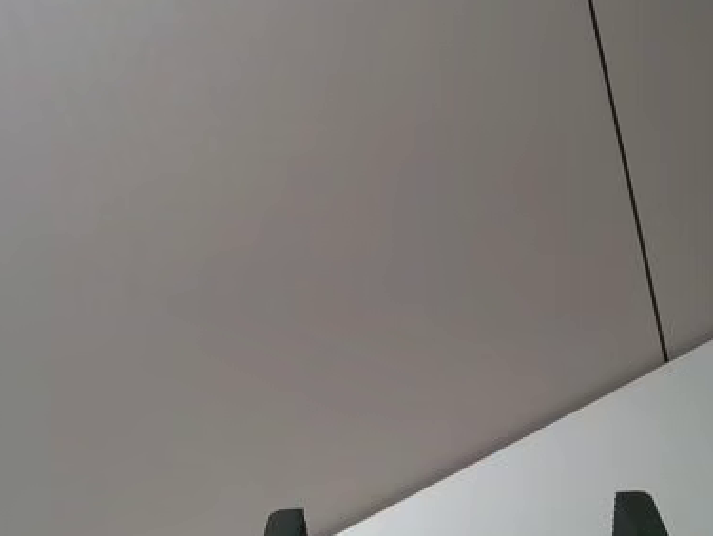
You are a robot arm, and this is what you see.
Q1. Measure the surface at (96, 80) to the surface at (284, 500), straight line.
A1. 32.4 centimeters

Q2. I want to know how far the surface at (90, 287) is from the surface at (424, 19).
A2. 30.0 centimeters

Q3. So is the surface at (575, 128) further from the camera than 30 centimeters, would you say?
A3. yes

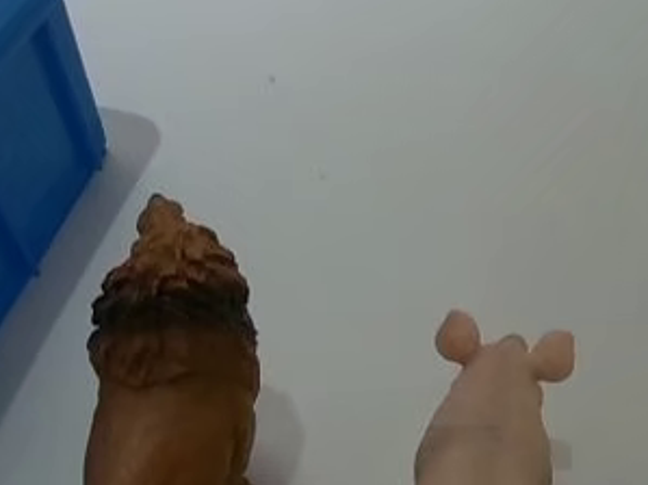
Q4. Measure the surface at (345, 351) to the surface at (126, 431), straight line.
A4. 8.8 centimeters

Q5. I want to know how far the surface at (423, 330) is from the surface at (94, 440).
A5. 10.6 centimeters

Q6. So is the surface at (423, 330) further from the camera than 40 centimeters, would you say?
A6. no

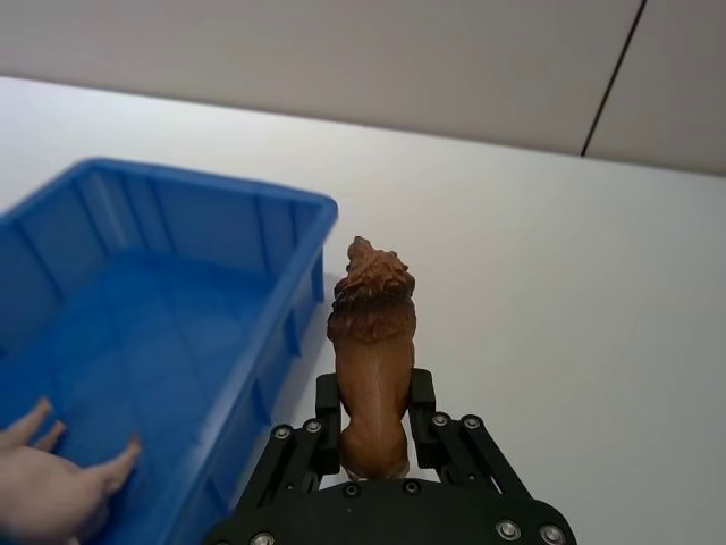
Q7. Measure the surface at (516, 437) to the surface at (507, 224), straight line.
A7. 19.6 centimeters

Q8. I want to know how far the surface at (607, 204) is from the surface at (280, 133).
A8. 33.5 centimeters

Q9. So is the surface at (160, 363) further from the camera than 20 centimeters, would you say?
A9. yes

